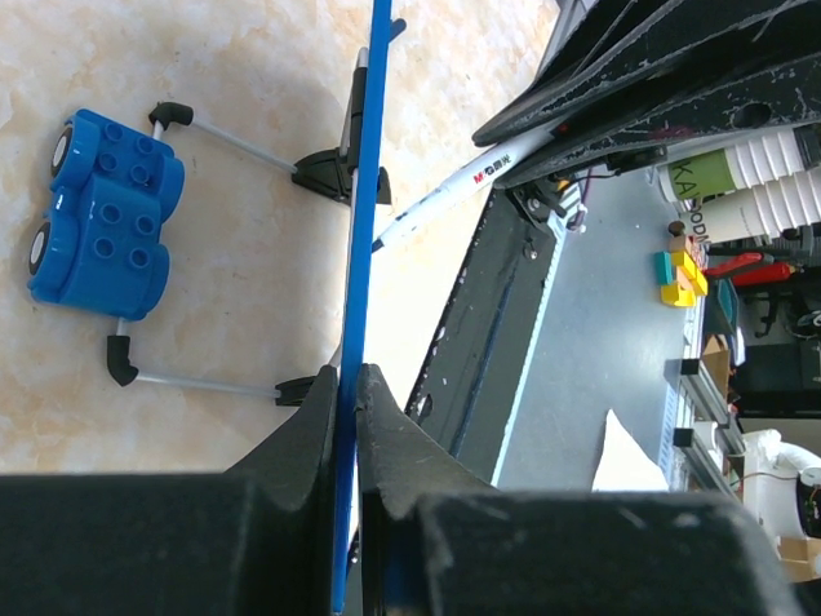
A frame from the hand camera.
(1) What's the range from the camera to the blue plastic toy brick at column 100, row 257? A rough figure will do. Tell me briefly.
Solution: 24 cm, roughly.
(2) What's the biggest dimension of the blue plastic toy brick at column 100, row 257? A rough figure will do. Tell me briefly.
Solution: close to 9 cm
